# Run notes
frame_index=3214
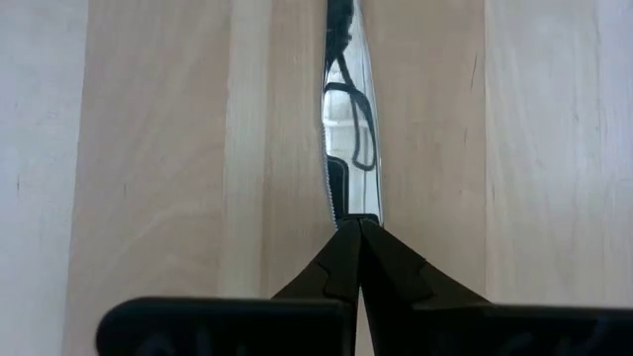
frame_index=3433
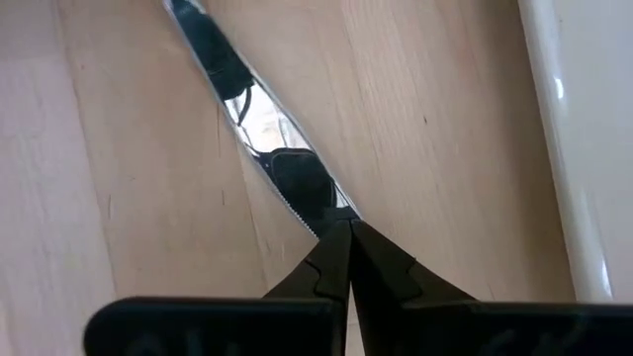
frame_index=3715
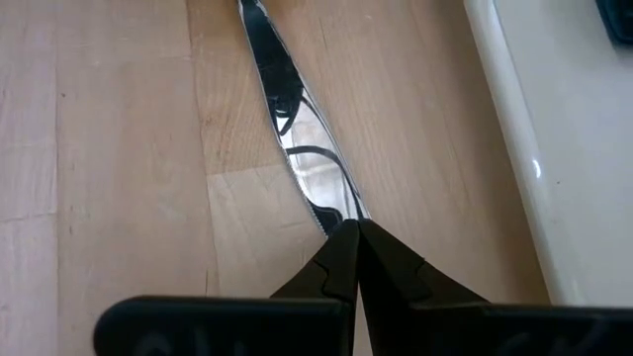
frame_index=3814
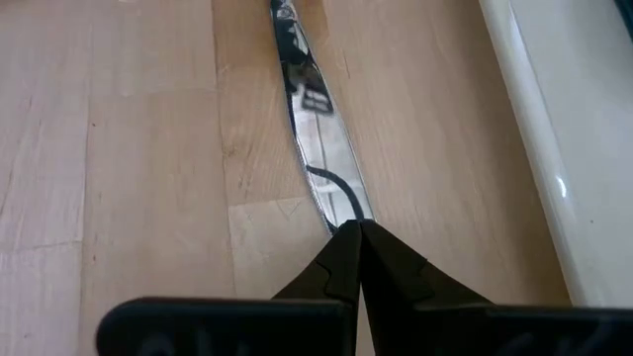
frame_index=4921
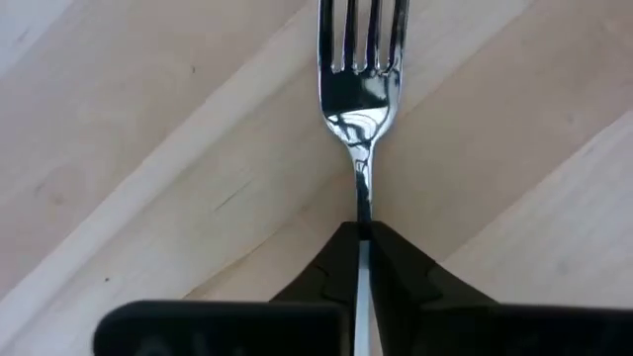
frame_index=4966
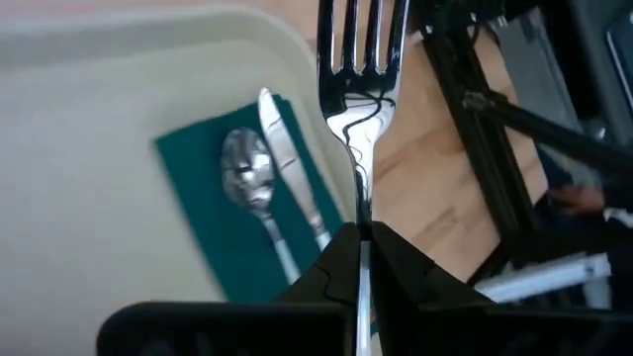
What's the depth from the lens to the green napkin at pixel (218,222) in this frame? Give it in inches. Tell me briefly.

The green napkin at pixel (218,222) sits about 9.6 inches away.

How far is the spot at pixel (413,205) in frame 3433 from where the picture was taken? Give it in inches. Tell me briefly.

It's 4.4 inches away.

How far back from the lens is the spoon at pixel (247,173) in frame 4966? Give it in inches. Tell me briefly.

About 9.8 inches from the camera.

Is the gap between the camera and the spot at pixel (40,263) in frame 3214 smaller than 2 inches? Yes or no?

No.

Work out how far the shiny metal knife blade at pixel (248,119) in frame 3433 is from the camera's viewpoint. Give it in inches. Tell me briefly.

Around 4.2 inches.

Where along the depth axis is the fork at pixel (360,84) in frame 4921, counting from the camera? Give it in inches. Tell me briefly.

Estimated at 3.7 inches.

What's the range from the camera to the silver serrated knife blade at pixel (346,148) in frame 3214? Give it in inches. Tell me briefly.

It's 3.6 inches away.

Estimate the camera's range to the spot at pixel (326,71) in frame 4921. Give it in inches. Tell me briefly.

Around 3.7 inches.

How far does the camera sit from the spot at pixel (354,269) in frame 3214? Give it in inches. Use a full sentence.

The camera is 2.8 inches from the spot at pixel (354,269) in frame 3214.

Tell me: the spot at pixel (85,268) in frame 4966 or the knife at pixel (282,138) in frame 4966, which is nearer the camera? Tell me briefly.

The spot at pixel (85,268) in frame 4966, I think.

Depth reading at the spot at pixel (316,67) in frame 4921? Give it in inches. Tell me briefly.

Roughly 3.8 inches from the viewpoint.

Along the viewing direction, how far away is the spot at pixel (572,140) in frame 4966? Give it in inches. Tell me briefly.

13.7 inches from the camera.

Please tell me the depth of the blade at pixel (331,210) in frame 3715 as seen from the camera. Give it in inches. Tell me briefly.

Roughly 3.5 inches.

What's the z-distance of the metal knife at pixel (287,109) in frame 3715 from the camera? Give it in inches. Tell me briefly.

Its depth is about 3.7 inches.

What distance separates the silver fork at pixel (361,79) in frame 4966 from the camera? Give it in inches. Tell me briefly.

Looks like 4.0 inches.

